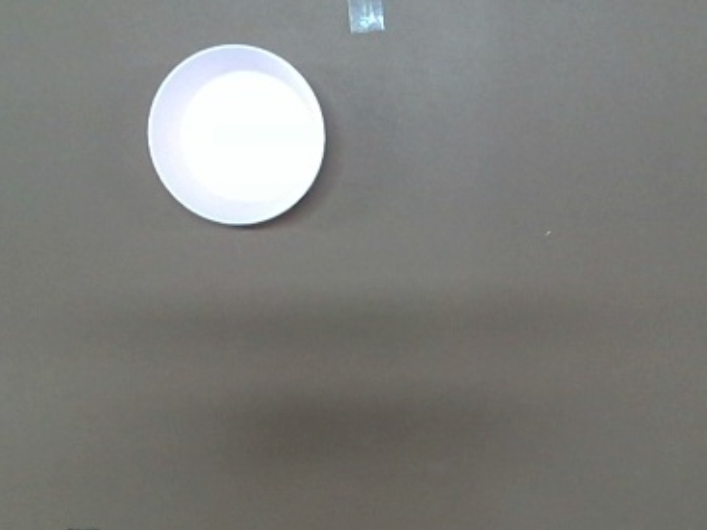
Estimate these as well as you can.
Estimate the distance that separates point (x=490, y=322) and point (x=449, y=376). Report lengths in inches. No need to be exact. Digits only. 2
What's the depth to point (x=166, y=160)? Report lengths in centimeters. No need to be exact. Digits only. 53
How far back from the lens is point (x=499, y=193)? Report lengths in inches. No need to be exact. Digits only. 21
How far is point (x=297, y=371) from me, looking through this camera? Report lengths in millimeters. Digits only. 570
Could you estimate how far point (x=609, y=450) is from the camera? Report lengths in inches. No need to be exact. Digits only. 23
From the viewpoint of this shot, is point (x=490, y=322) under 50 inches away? yes
